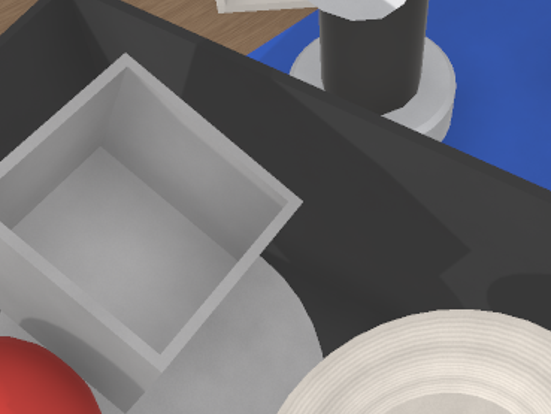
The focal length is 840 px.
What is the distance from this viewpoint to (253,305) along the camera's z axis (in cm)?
41.5

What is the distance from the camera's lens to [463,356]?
1.094ft

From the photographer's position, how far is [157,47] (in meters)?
0.420

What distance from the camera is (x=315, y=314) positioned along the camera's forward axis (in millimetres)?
500

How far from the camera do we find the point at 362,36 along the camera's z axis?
486mm

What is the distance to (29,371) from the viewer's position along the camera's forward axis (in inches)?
12.40

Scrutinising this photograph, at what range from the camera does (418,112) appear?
0.540 m
